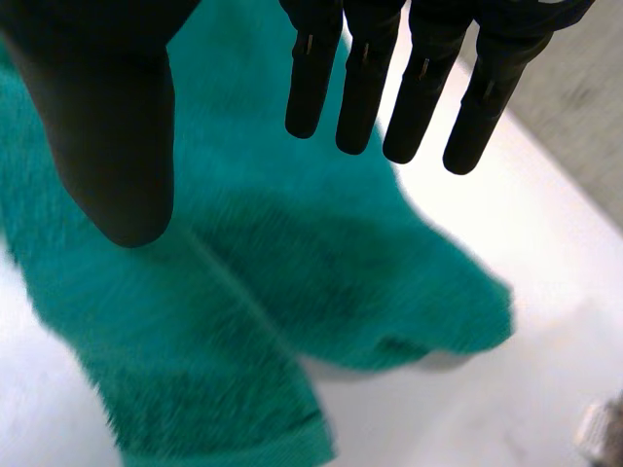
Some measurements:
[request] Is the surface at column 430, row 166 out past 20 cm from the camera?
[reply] yes
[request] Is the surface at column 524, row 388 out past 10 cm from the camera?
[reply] yes
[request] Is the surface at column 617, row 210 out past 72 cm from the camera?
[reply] no
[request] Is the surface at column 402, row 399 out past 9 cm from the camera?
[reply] yes
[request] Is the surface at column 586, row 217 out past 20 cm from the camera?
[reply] yes
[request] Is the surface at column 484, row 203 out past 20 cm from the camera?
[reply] yes
